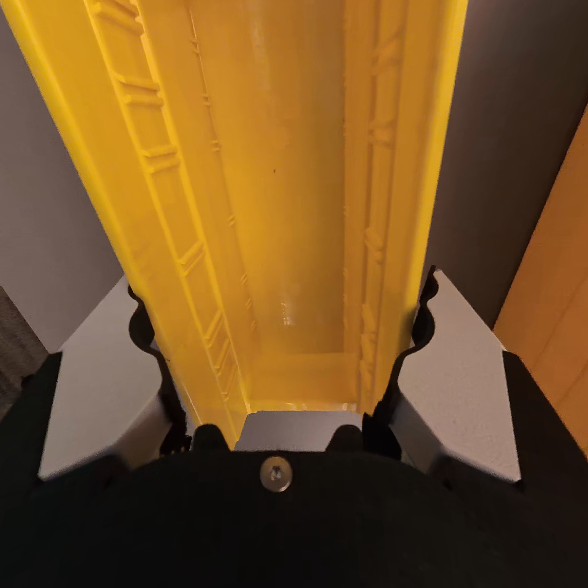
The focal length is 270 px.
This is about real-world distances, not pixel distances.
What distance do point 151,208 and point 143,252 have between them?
0.019 metres

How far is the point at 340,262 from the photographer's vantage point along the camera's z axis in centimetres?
19.9

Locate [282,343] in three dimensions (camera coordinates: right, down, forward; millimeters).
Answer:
(-11, 43, 240)

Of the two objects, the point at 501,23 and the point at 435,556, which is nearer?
the point at 435,556

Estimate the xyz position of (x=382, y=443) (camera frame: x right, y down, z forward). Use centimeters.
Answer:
(3.3, 5.6, 10.7)

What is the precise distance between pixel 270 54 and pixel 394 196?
0.110m

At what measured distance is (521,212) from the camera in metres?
0.182

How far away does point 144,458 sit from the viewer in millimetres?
66

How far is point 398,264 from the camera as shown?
10.6 cm

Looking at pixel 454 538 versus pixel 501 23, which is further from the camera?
pixel 501 23

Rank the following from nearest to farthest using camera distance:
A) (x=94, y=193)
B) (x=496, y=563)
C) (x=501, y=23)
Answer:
(x=496, y=563), (x=94, y=193), (x=501, y=23)

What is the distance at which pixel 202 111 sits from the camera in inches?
5.62

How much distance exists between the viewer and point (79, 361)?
0.249 feet

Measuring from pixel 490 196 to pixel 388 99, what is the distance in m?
0.122

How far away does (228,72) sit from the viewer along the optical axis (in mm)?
143

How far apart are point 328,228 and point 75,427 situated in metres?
0.163

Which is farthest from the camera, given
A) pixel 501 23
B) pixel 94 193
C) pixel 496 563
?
pixel 501 23

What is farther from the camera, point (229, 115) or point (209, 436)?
point (229, 115)

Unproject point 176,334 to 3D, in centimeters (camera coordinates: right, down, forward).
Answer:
(-5.5, 1.8, 12.5)

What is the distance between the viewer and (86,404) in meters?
0.065

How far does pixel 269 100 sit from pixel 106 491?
0.583 ft

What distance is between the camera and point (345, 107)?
0.143 metres

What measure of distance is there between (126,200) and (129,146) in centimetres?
2.0
